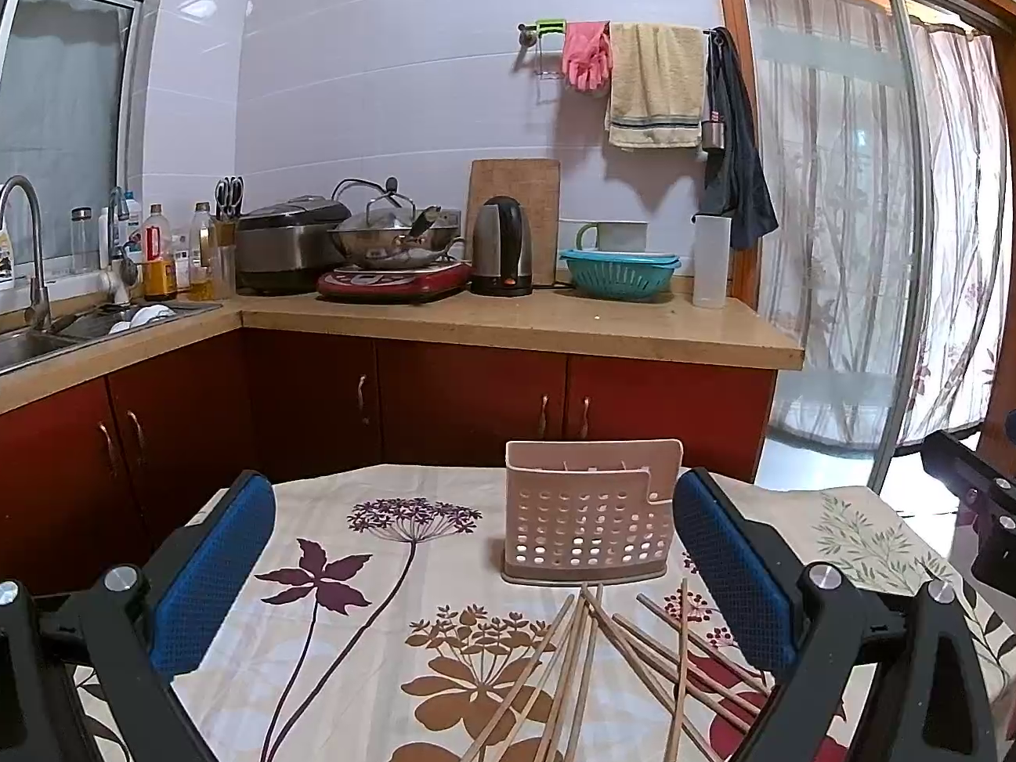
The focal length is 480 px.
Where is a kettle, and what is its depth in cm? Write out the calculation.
Location: (504, 236)
Edge pixels: (471, 246), (531, 246)
Span in pixels = 531 - 471 = 60 px
Real span ≈ 13.9 cm
Depth = focal length · real span / span in pixels = 480 · 13.9 / 60 = 111.2 cm
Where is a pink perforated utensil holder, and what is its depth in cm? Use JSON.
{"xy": [586, 507], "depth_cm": 43.3}
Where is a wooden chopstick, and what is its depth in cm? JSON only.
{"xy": [664, 617], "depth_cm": 39.4}
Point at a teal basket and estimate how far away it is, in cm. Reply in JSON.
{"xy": [603, 274], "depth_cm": 104.1}
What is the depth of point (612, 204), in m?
1.237
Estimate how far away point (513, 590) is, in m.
0.453
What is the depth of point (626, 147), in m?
1.143
